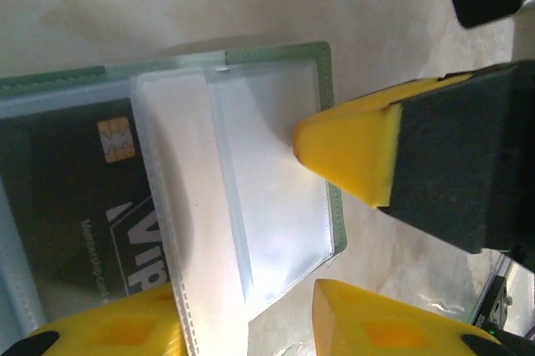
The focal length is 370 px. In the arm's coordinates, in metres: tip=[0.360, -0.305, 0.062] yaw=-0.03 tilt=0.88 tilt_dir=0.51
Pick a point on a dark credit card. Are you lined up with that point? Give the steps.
Dark credit card: pixel (67, 206)
Where the gripper would land if lowered vertically: (164, 257)
Error right in the image ≈ -0.035 m
Error up in the image ≈ 0.023 m
Image right, in the arm's axes = (cos(yaw), sin(yaw)) = (cos(-0.03), sin(-0.03)) = (1.000, -0.030)
Image up, in the arm's axes = (-sin(yaw), cos(yaw)) = (0.030, 1.000)
Move = error right × image right + error up × image up = -0.035 × (1.000, -0.030) + 0.023 × (0.030, 1.000) = (-0.034, 0.024) m
Goal = tip + move = (0.360, -0.305) + (-0.034, 0.024) = (0.326, -0.281) m
Length of the move = √((-0.034)² + 0.024²) = 0.042 m
Lined up (within 0.02 m)? 0.042 ≥ 0.02, so no
